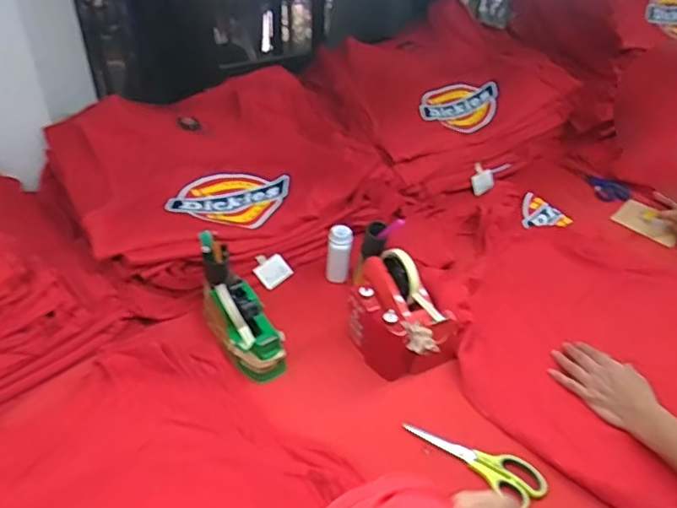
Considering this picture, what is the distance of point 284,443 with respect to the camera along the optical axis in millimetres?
741

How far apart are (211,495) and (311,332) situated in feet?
1.050

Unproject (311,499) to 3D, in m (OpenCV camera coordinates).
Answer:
(-0.032, 0.287, 0.672)

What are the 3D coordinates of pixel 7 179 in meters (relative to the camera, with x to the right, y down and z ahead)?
(-0.578, -0.130, 1.003)

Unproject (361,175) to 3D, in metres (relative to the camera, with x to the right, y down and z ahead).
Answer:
(0.041, -0.140, 1.018)

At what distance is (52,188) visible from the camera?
3.349ft

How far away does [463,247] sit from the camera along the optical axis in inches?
41.74

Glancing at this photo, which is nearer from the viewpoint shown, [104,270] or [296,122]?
[104,270]

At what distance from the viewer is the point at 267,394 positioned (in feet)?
2.651

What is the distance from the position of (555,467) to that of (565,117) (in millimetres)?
783

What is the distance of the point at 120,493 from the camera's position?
26.67 inches

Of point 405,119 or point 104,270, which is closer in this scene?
point 104,270

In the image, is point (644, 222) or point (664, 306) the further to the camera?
point (644, 222)

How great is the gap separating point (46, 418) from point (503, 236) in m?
0.808

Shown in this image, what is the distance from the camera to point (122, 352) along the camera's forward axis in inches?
31.04

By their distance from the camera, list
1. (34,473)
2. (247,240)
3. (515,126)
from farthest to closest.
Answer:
(515,126)
(247,240)
(34,473)

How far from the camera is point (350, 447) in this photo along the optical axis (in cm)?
74.8

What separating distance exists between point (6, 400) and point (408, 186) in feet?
2.427

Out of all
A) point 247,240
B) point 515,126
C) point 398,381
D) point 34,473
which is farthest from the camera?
point 515,126

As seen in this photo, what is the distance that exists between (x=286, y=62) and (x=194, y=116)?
0.746m

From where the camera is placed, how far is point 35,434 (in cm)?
71.1

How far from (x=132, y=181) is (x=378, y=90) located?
23.96 inches

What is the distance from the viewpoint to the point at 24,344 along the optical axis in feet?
2.531
